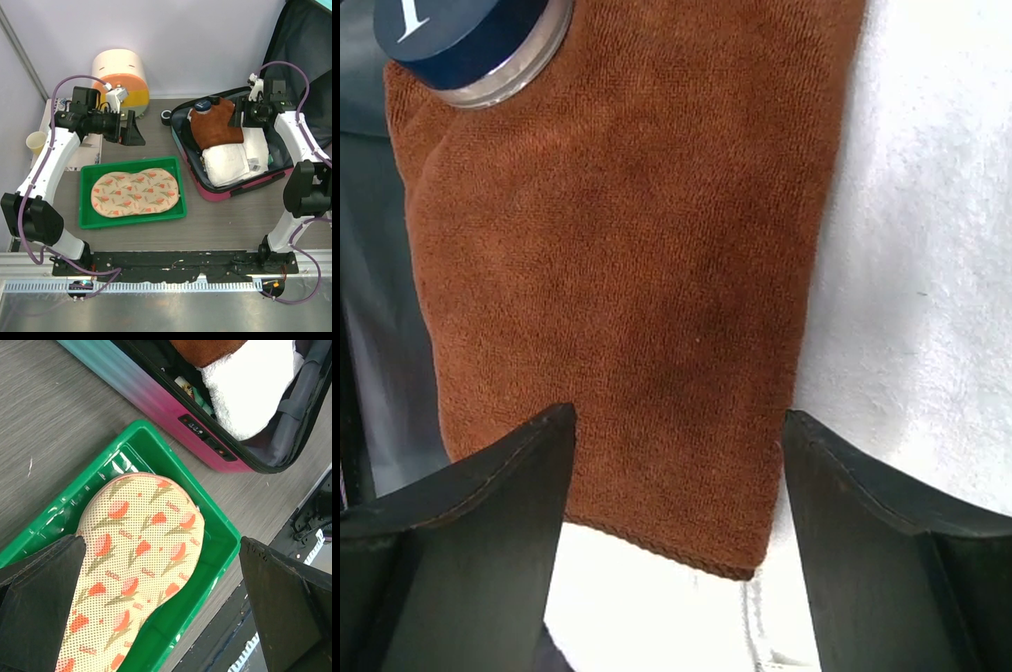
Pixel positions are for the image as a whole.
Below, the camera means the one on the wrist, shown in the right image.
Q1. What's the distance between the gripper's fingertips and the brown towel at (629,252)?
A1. 5.4 centimeters

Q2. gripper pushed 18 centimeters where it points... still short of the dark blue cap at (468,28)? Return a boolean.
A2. false

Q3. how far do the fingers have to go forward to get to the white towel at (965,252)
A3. 4.0 centimeters

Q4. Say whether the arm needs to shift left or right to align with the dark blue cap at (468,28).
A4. left

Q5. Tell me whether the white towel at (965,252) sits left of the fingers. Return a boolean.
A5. false

